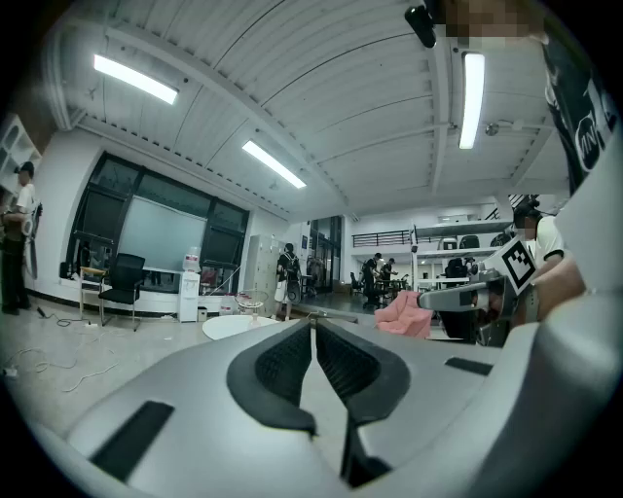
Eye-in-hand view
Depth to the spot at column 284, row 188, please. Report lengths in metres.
About 3.047 m from the camera.
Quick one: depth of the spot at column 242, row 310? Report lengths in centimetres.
That's 250.8 cm.
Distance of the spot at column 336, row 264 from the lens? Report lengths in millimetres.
The camera is 7411 mm from the spot at column 336, row 264.
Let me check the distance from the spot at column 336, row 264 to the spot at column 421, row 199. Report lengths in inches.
~208.1 in
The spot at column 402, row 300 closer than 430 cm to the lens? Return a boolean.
true
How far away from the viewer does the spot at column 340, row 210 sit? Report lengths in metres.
3.437 m, roughly.
